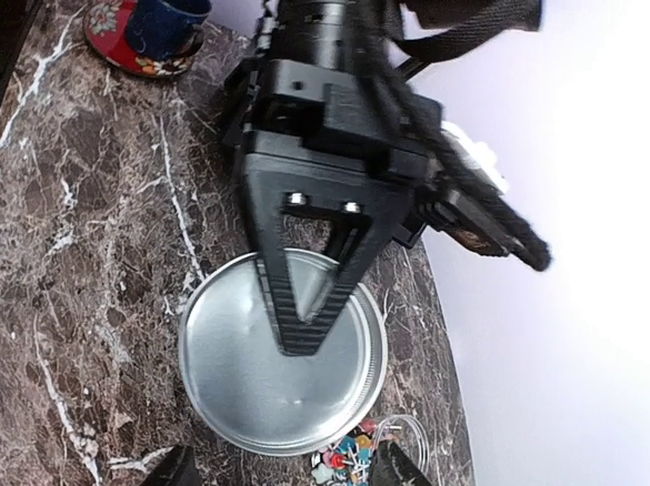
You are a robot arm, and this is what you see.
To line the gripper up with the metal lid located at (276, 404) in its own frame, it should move 0.4 centimeters to the left and 3.2 centimeters down.
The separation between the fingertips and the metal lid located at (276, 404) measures 6.2 centimeters.
